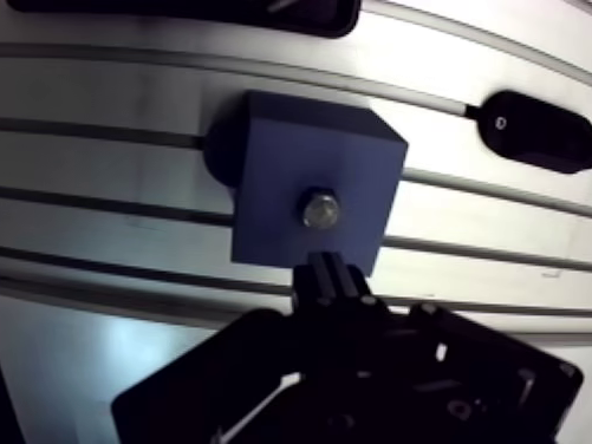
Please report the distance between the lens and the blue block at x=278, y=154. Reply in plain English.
The blue block at x=278, y=154 sits about 20.3 cm away.

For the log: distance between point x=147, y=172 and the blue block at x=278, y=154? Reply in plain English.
Somewhere around 11.0 cm.

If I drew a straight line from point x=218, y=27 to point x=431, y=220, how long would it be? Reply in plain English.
Close to 18.9 cm.

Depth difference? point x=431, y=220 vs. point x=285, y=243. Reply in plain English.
Depth difference is 8.5 cm.

